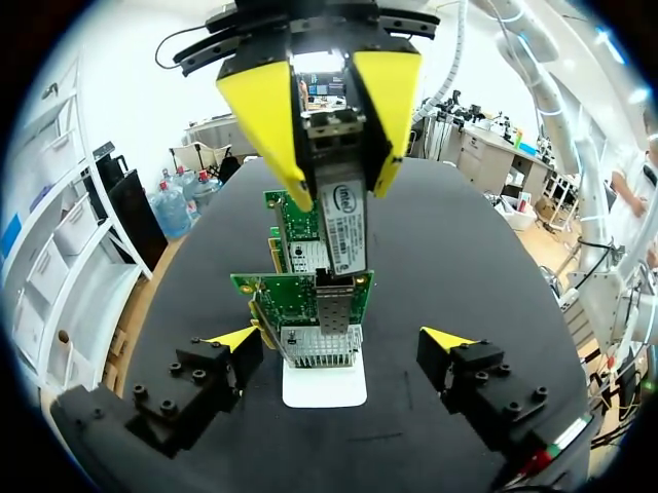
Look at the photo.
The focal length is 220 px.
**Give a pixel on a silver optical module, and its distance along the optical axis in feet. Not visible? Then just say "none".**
(340, 222), 0.2 feet

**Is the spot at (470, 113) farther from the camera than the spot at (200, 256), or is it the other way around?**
I'd go with the spot at (470, 113).

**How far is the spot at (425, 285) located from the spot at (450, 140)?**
I'd say 7.4 feet.

